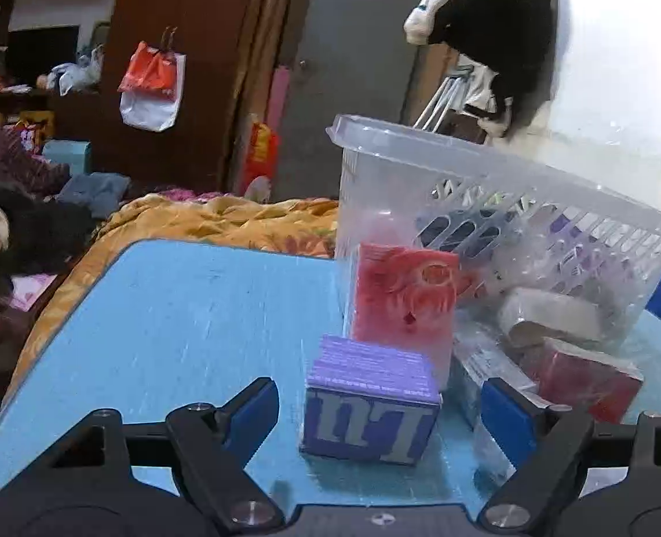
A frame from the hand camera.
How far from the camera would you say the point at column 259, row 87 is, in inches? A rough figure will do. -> 98 in
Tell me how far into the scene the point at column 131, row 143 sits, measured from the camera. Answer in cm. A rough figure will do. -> 218 cm
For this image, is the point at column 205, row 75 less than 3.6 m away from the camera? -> Yes
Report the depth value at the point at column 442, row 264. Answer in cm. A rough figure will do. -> 22 cm
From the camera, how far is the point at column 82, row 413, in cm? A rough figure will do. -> 16 cm
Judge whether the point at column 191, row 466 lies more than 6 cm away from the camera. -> Yes
